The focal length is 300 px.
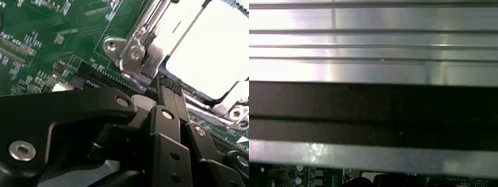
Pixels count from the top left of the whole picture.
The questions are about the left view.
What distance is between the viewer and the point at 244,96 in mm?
170

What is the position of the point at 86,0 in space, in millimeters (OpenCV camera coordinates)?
(-19, -46, 155)

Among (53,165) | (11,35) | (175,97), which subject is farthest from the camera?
(11,35)

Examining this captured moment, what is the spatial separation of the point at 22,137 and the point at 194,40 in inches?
4.12

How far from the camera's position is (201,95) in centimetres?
17.2

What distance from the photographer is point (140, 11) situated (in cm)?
15.6

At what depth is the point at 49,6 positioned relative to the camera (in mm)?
157

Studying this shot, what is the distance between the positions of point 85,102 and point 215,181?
0.166 ft

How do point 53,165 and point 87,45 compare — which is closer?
point 53,165

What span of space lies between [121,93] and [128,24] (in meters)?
0.052

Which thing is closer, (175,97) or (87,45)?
(175,97)

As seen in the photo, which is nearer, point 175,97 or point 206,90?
point 175,97

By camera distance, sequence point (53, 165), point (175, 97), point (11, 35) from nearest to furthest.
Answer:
point (53, 165) → point (175, 97) → point (11, 35)

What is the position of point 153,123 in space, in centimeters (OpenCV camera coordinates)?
(1.1, 1.1, 11.2)

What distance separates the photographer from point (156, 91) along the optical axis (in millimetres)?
146

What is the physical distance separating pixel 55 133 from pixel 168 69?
0.088 metres

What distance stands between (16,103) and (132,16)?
0.088m

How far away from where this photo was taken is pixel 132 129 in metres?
0.112

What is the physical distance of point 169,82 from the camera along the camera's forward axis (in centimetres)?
15.6

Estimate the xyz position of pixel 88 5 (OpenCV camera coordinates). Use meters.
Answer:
(-0.018, -0.044, 0.156)

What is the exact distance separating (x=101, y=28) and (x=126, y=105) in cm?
6.1

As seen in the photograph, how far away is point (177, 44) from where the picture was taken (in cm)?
15.5

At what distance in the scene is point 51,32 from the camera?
0.163m
